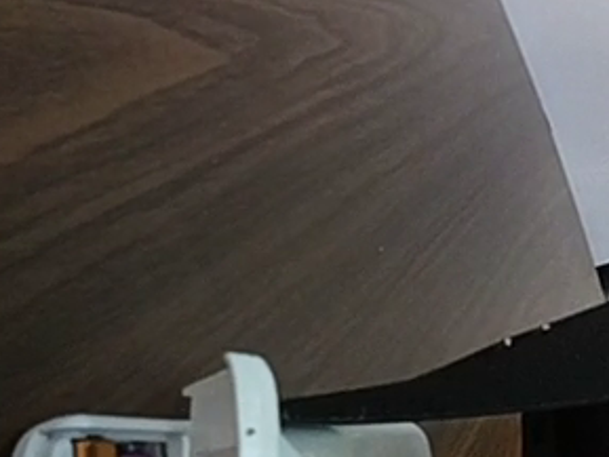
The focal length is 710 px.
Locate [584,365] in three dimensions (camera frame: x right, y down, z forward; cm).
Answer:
(5.7, 2.8, 13.4)

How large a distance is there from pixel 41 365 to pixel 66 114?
0.173 feet

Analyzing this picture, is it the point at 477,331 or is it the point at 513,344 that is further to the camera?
the point at 477,331

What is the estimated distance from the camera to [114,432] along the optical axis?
0.369ft

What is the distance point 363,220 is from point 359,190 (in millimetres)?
11

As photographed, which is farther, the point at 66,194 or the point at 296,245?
the point at 296,245

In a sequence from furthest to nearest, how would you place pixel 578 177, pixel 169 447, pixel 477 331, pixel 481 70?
pixel 578 177 → pixel 481 70 → pixel 477 331 → pixel 169 447

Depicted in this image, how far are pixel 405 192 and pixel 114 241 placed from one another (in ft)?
0.524

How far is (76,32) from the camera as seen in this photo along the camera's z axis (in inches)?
5.85

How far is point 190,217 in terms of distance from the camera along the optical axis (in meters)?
0.167

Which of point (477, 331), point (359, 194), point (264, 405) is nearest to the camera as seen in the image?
point (264, 405)

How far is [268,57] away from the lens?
8.59 inches

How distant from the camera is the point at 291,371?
0.605 feet

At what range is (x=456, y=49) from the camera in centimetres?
41.1

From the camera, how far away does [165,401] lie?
0.471 ft

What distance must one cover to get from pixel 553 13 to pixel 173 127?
559 millimetres

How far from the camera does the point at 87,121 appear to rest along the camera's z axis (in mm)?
145

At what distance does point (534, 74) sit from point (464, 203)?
0.365 m

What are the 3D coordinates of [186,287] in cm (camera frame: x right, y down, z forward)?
(-2.7, 1.3, 15.8)

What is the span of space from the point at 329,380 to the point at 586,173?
1.745 ft

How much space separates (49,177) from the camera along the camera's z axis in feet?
0.435

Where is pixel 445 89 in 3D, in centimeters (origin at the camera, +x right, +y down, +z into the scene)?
(7.6, -7.3, 36.7)

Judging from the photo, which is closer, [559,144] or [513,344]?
[513,344]
